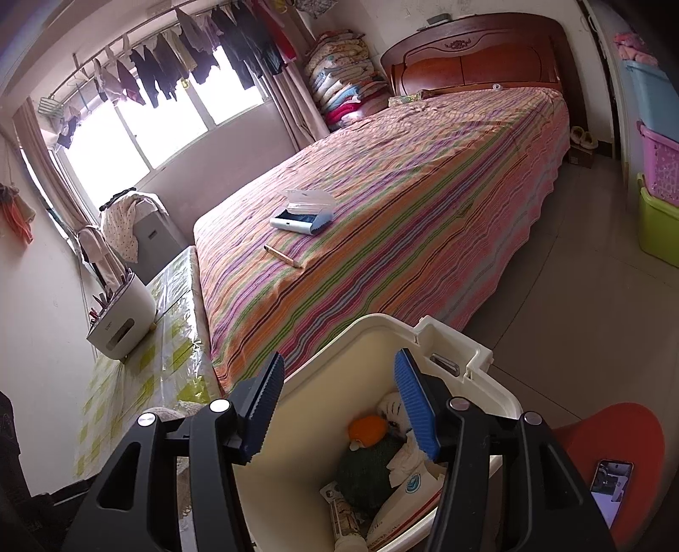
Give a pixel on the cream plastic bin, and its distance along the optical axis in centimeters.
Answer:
(475,369), 15.6 centimeters

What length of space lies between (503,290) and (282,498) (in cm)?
77.0

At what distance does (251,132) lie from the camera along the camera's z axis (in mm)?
2351

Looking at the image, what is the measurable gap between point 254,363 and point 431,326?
0.769 feet

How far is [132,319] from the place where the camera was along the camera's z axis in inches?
17.69

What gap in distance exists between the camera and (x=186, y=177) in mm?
2172

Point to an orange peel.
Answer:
(368, 427)

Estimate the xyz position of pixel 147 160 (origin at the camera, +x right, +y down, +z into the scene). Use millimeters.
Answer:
(-1931, -1292, 1850)

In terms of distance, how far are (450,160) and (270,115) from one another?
2698 millimetres

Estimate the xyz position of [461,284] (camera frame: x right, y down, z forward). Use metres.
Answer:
(0.265, -0.010, 0.525)

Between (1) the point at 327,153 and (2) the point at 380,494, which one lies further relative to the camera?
(1) the point at 327,153

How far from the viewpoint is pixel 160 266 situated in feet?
5.995

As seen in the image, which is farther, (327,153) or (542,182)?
(327,153)

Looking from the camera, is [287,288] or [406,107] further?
[406,107]

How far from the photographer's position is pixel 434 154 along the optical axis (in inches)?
19.70

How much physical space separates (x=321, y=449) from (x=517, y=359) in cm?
54.7

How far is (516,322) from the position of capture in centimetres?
60.1

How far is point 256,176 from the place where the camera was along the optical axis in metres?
2.565

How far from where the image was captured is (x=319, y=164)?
88.2cm
